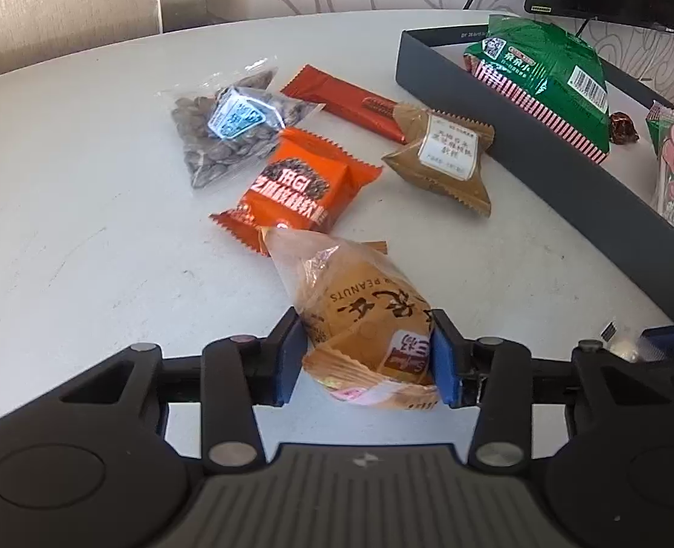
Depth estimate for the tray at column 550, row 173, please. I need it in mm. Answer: Somewhere near 238 millimeters.
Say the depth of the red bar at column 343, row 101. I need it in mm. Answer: Depth: 286 millimeters.
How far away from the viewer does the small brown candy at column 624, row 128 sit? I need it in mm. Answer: It's roughly 291 millimeters from the lens.
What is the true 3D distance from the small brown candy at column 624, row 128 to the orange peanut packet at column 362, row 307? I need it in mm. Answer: That's roughly 293 millimeters.
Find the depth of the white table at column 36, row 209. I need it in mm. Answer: 221 millimeters or so.
